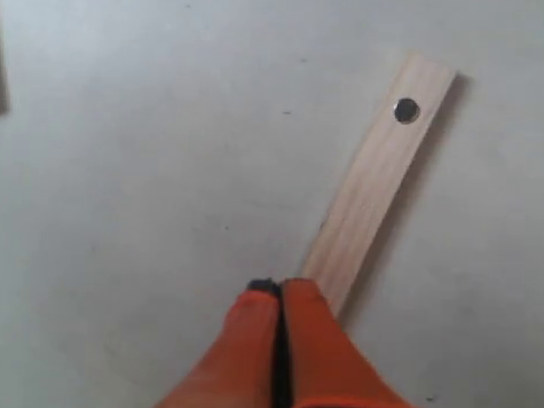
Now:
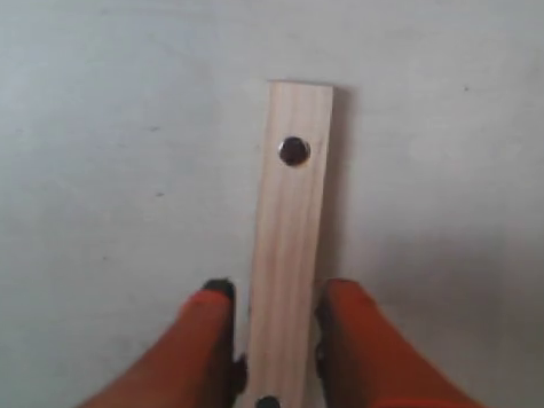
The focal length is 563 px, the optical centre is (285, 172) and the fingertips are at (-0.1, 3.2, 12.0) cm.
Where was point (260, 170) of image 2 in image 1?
[373, 118]
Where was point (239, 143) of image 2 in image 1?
[364, 93]
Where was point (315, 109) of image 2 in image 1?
[436, 82]
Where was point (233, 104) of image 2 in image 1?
[370, 61]
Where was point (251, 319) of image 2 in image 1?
[321, 233]
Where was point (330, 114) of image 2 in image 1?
[446, 91]
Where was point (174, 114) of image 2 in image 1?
[322, 54]
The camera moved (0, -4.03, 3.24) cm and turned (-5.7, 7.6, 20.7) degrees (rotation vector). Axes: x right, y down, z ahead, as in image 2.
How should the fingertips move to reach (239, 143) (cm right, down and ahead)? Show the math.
In image 1: (364, 93)
Lens distortion: small
Corrected for the turn = (364, 93) rotated by (5.7, -7.6, -20.7) degrees = (248, 27)
Disparity in y = 27 - 143 = -116 px
Pixels from centre = 27 - 172 = -145 px
Depth = (focal length · move down - pixels from centre · move ahead) / disparity = (563 · (-4.03) - (-145) · 3.24) / (-116) = (-2268.89 - (-469.8)) / (-116) = -1799.09 / (-116) = 15.5 cm
Right of the camera = (x - centre x) · depth / focal length = (239 - 285) · 15.5 / 563 = -1.3 cm
Down from the camera = (y - centre y) · depth / focal length = (143 - 172) · 15.5 / 563 = -0.8 cm
Offset = (right, down, depth) - fingertips = (-1.3, -0.8, 15.5) - (-0.1, 3.2, 12.0) = (-1.2, -4.0, 3.5) cm
Between the fingers? no
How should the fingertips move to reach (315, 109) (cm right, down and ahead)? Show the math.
In image 1: (436, 82)
Lens distortion: small
Corrected for the turn = (436, 82) rotated by (5.7, -7.6, -20.7) degrees = (311, -8)
Disparity in y = -8 - 109 = -117 px
Pixels from centre = -8 - 172 = -180 px
Depth = (focal length · move down - pixels from centre · move ahead) / disparity = (563 · (-4.03) - (-180) · 3.24) / (-117) = (-2268.89 - (-583.2)) / (-117) = -1685.69 / (-117) = 14.4 cm
Right of the camera = (x - centre x) · depth / focal length = (315 - 285) · 14.4 / 563 = 0.8 cm
Down from the camera = (y - centre y) · depth / focal length = (109 - 172) · 14.4 / 563 = -1.6 cm
Offset = (right, down, depth) - fingertips = (0.8, -1.6, 14.4) - (-0.1, 3.2, 12.0) = (0.9, -4.8, 2.4) cm
Between the fingers? no
